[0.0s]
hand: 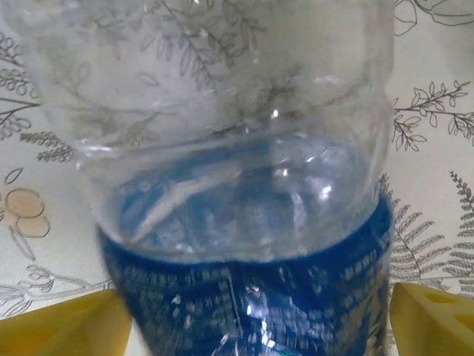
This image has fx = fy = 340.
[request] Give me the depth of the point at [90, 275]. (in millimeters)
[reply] 118 millimeters
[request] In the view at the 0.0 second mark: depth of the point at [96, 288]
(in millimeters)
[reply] 120 millimeters
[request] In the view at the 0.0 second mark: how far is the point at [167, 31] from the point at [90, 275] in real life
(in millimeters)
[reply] 85 millimeters
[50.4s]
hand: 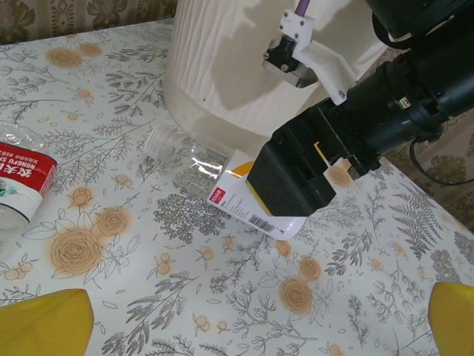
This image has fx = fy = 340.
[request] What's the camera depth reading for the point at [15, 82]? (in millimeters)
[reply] 384 millimeters
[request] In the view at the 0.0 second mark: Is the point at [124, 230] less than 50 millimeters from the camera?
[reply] No
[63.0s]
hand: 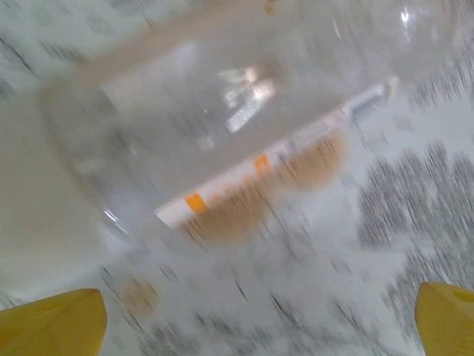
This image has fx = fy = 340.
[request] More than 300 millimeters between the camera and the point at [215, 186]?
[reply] No
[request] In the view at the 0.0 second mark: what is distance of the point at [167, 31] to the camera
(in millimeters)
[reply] 92 millimeters
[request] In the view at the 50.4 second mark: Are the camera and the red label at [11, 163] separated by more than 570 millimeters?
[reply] No
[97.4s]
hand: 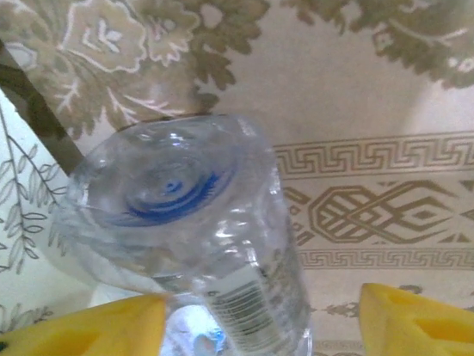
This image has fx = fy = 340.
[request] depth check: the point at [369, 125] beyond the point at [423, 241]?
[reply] No
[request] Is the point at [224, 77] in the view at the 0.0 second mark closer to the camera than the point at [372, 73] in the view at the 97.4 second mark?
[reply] No
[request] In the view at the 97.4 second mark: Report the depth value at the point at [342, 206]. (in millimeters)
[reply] 93 millimeters
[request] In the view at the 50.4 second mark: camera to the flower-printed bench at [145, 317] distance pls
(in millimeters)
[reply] 288 millimeters
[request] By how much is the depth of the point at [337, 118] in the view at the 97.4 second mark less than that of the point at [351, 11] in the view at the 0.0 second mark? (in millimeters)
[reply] 23 millimeters
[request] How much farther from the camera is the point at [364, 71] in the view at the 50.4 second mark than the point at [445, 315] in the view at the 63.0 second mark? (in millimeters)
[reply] 243 millimeters
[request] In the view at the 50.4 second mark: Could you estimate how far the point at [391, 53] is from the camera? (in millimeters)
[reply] 564 millimeters
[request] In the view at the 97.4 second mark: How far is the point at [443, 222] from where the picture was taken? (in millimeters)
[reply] 91 millimeters
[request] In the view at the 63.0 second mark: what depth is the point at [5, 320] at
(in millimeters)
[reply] 76 millimeters
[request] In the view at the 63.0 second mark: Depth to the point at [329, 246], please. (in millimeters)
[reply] 142 millimeters
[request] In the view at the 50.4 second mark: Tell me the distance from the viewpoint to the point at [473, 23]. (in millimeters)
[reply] 182 millimeters
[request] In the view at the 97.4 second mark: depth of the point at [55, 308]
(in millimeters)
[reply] 86 millimeters
